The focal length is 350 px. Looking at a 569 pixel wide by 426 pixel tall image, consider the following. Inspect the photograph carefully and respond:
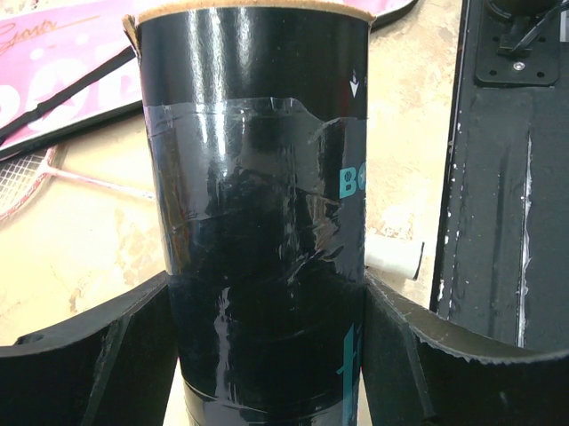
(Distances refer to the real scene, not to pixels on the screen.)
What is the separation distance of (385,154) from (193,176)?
289 millimetres

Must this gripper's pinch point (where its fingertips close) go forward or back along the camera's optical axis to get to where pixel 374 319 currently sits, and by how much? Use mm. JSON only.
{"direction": "back", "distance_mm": 39}

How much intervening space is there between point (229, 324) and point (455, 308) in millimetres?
251

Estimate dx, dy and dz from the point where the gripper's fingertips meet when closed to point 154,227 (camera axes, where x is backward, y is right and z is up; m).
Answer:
(-0.222, -0.137, 0.012)

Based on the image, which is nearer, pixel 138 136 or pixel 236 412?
pixel 236 412

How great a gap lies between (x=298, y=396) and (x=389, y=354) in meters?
0.029

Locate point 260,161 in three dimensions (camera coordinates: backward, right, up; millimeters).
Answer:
(-80, -7, 13)

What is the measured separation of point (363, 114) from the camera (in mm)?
92

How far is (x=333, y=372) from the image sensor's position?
0.338 ft

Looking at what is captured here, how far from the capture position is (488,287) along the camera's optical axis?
28.3 centimetres

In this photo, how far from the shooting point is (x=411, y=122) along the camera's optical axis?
1.137 ft

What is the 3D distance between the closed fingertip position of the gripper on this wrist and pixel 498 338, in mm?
223

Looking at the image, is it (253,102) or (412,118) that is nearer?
(253,102)

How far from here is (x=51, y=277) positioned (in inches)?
14.88

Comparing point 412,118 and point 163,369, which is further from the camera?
point 412,118

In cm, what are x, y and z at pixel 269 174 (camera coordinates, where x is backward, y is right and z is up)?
(-8.1, -0.5, 1.0)

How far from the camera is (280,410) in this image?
0.325ft

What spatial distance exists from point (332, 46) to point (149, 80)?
4.5cm

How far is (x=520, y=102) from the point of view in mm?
323

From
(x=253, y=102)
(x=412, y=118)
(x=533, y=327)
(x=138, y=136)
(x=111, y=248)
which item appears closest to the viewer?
(x=253, y=102)

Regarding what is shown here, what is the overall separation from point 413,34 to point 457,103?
0.099 m

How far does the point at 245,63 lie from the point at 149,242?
330mm

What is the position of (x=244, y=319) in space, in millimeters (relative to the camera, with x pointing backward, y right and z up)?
(-91, -12, -27)

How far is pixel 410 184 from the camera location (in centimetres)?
32.8

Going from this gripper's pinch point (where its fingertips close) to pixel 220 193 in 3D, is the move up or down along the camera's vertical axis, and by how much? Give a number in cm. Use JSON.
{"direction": "up", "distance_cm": 3.0}

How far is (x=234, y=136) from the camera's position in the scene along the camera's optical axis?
0.078 metres

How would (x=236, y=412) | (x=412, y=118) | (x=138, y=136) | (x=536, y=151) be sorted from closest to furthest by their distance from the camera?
1. (x=236, y=412)
2. (x=536, y=151)
3. (x=412, y=118)
4. (x=138, y=136)
